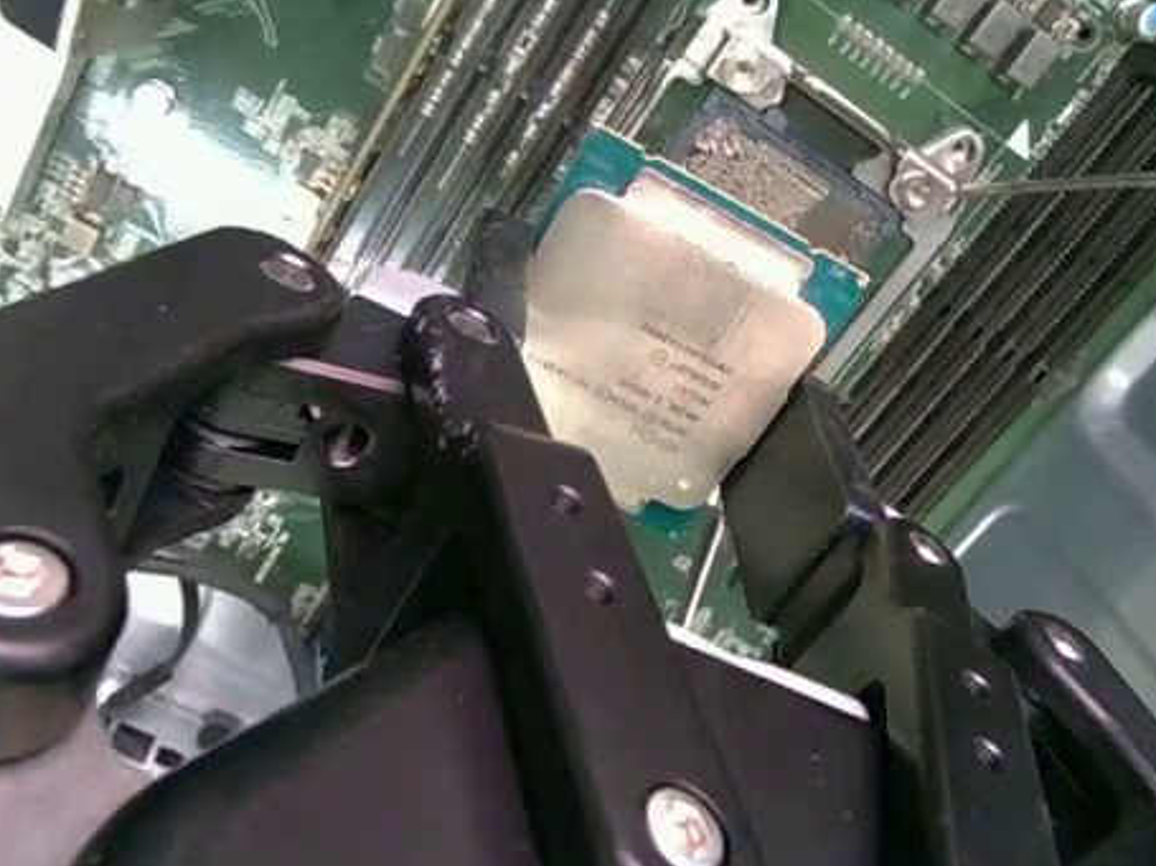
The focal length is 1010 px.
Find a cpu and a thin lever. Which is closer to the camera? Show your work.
Cpu: pixel (664, 356), depth ≈ 14.2 cm
Thin lever: pixel (1116, 181), depth ≈ 21.6 cm
Depths: 14.2 < 21.6
Answer: cpu
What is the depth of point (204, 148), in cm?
21.3
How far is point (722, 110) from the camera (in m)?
0.208
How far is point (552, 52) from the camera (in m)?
0.205
